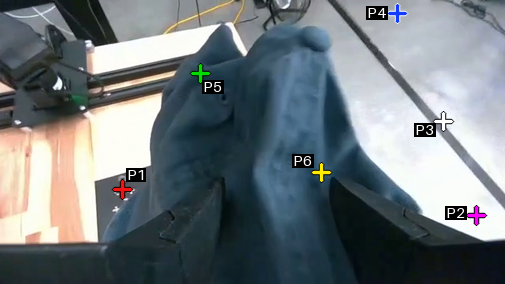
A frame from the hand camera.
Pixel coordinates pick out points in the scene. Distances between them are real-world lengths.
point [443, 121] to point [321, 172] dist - 1.91 m.
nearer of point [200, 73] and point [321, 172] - Point [321, 172].
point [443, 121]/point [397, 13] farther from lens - Point [397, 13].
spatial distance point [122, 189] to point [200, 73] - 0.20 m.
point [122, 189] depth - 0.27 m.
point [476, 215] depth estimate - 1.30 m.
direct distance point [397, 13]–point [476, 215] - 1.75 m.
